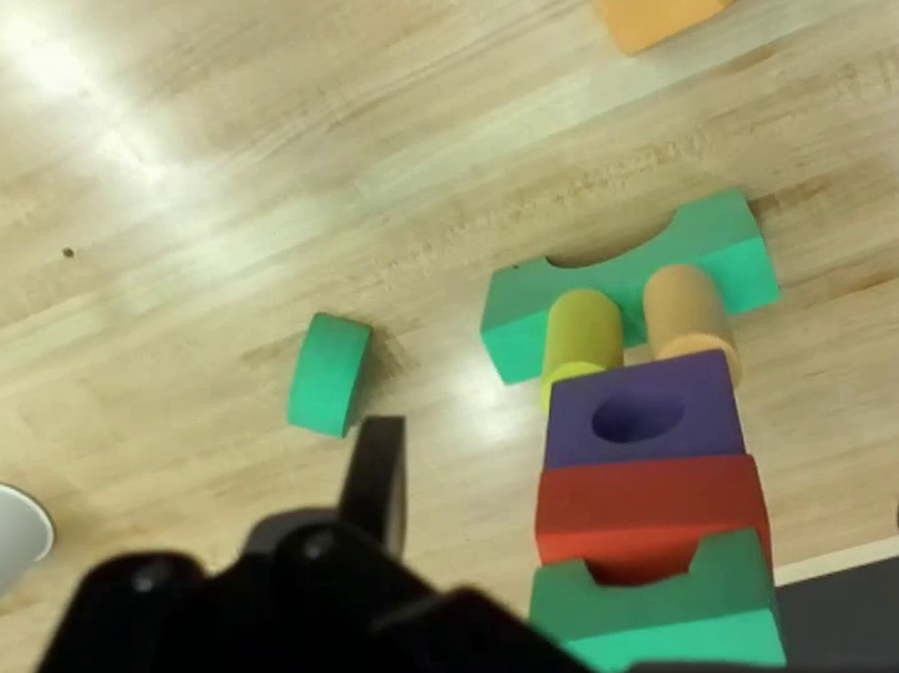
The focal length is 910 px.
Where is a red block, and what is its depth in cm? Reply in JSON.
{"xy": [624, 516], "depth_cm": 31.0}
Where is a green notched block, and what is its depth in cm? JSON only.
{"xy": [714, 239], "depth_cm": 46.6}
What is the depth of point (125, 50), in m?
0.506
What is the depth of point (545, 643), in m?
0.090
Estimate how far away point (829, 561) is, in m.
0.639
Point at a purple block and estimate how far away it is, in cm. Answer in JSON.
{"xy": [653, 411], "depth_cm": 37.7}
